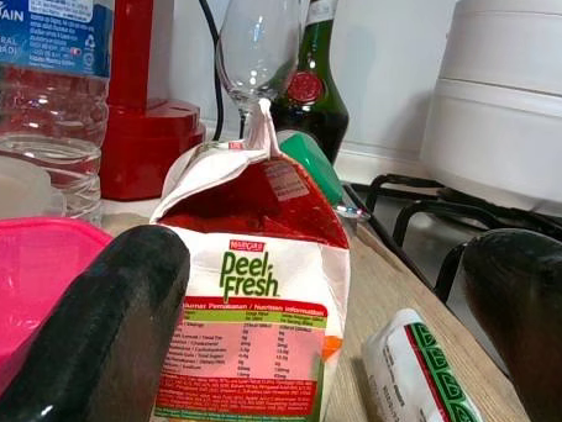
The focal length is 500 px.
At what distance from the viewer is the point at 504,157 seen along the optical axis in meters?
0.398

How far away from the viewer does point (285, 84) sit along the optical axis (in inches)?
18.83

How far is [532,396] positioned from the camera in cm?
8.1

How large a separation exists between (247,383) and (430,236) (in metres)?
0.286

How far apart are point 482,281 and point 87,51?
0.228 meters

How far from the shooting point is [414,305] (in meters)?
0.257

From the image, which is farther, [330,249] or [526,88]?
[526,88]

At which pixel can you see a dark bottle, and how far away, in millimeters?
(311, 69), 489 millimeters

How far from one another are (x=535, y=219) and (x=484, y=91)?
4.37 inches

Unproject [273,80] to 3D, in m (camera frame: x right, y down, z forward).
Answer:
(-0.007, -0.122, 0.467)

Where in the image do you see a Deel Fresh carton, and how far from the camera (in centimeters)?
[252, 316], 15.1 centimeters

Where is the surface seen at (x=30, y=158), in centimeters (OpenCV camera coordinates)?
(-12.6, -2.6, 25.0)

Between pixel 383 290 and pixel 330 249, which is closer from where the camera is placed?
pixel 330 249

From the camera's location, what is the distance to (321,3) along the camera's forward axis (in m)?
0.474

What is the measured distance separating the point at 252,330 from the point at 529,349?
88 millimetres

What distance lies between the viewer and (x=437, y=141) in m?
0.451

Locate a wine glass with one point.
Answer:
(257,32)

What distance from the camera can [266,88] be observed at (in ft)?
1.534

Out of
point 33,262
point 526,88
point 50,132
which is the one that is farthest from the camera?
point 526,88

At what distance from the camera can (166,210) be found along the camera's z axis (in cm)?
14.2
